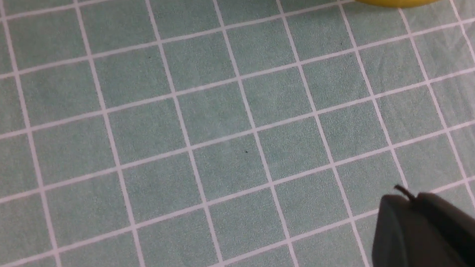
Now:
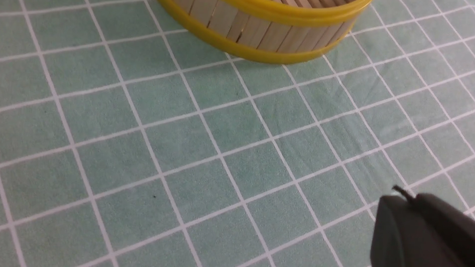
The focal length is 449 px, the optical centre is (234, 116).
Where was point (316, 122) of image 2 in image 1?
[426, 80]
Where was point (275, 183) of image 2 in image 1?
[369, 147]
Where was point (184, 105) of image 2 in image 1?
[284, 55]
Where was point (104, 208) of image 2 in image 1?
[200, 159]
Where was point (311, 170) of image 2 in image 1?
[411, 135]
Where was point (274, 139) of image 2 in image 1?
[375, 98]
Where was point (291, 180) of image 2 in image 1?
[387, 145]
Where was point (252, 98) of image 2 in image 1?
[357, 49]
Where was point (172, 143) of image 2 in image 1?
[267, 97]
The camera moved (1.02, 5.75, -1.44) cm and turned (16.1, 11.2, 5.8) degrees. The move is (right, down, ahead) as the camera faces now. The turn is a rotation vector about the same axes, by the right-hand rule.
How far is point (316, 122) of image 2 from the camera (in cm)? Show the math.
In image 1: (426, 80)
Lens distortion: small
With the camera's turn undone = (426, 80) rotated by (-16.1, -11.2, -5.8) degrees = (332, 192)
Parallax in y = 192 - 122 = 70 px
Pixels from centre = 192 - 116 = 76 px
Depth = (focal length * move down - pixels from centre * move ahead) / parallax = (449 * 5.75 - 76 * (-1.44)) / 70 = (2581.75 - (-109.44)) / 70 = 2691.19 / 70 = 38.4 cm
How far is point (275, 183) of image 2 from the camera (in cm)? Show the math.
In image 1: (369, 147)
Lens distortion: small
With the camera's turn undone = (369, 147) rotated by (-16.1, -11.2, -5.8) degrees = (291, 266)
Parallax in y = 266 - 183 = 83 px
Pixels from centre = 266 - 116 = 150 px
Depth = (focal length * move down - pixels from centre * move ahead) / parallax = (449 * 5.75 - 150 * (-1.44)) / 83 = (2581.75 - (-216)) / 83 = 2797.75 / 83 = 33.7 cm
